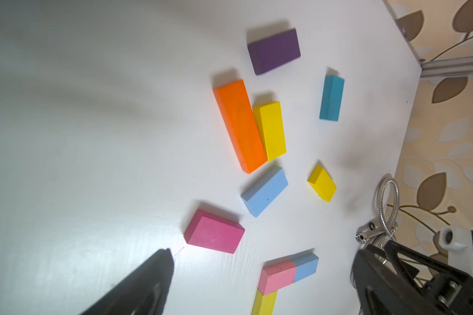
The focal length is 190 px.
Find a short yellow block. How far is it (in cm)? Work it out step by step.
Position in the image: (267, 113)
Edge pixels: (265, 104), (278, 156)
Span in pixels = √((278 − 265)² + (156 − 104)²) = 54 px
Real span ≈ 6.0 cm
Depth = focal length × real span / span in pixels = 190 × 6.0 / 54 = 21.1 cm
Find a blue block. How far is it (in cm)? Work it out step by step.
Position in the image: (270, 185)
Edge pixels: (247, 208), (283, 171)
Span in pixels = √((283 − 247)² + (208 − 171)²) = 52 px
Real span ≈ 6.2 cm
Depth = focal length × real span / span in pixels = 190 × 6.2 / 52 = 22.7 cm
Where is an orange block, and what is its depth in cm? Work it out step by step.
Position in the image: (231, 95)
Edge pixels: (227, 85), (257, 168)
Span in pixels = √((257 − 227)² + (168 − 85)²) = 88 px
Real span ≈ 8.7 cm
Depth = focal length × real span / span in pixels = 190 × 8.7 / 88 = 18.8 cm
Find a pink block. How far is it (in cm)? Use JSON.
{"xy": [212, 232], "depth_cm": 19.5}
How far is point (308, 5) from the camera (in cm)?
23.5
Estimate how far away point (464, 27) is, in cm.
39.6
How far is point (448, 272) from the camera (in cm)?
23.8
